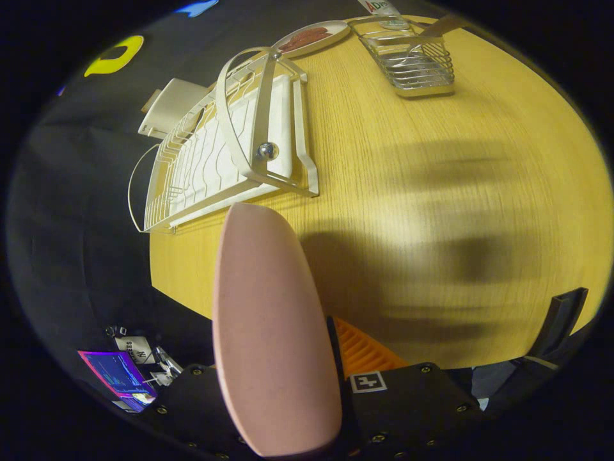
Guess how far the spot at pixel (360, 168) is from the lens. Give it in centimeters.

19.2cm

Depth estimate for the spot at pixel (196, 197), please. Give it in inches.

14.1in

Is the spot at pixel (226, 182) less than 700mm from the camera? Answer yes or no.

yes

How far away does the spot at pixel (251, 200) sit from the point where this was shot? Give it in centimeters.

26.9cm

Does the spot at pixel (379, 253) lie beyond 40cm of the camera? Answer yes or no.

no

